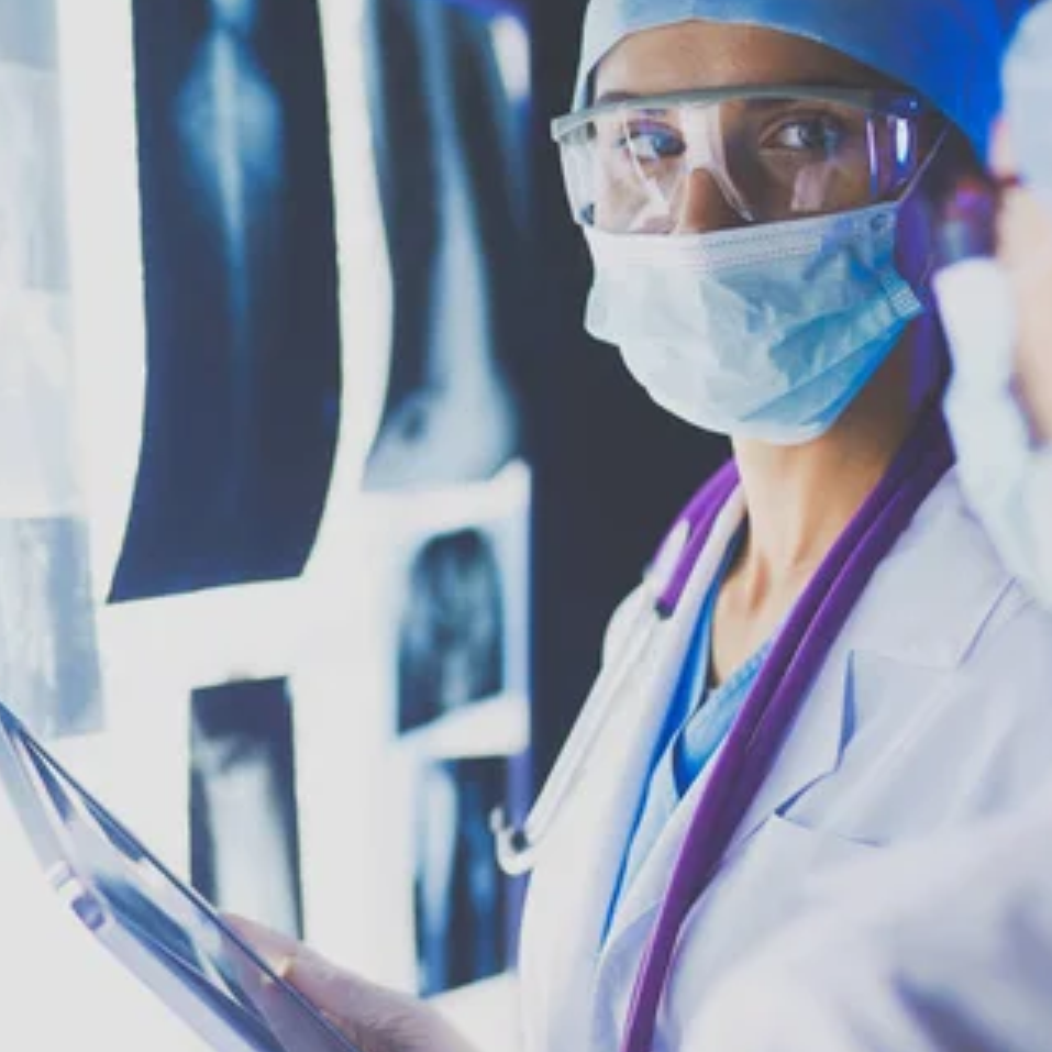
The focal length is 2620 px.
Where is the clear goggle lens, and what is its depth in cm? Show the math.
Position in the image: (737, 156)
Opposite edges: (565, 169), (931, 143)
Size in the image = √((931 - 565)² + (169 - 143)²) = 367 px
True size ≈ 15.8 cm
Depth = focal length × true size / size in the image = 2620 × 15.8 / 367 = 112.8 cm
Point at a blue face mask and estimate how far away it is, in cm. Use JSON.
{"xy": [1033, 476], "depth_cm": 83.8}
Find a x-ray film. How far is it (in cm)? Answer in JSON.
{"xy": [232, 248], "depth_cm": 135.1}
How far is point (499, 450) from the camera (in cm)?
160.4
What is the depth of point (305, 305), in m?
1.414
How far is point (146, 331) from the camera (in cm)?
129.1
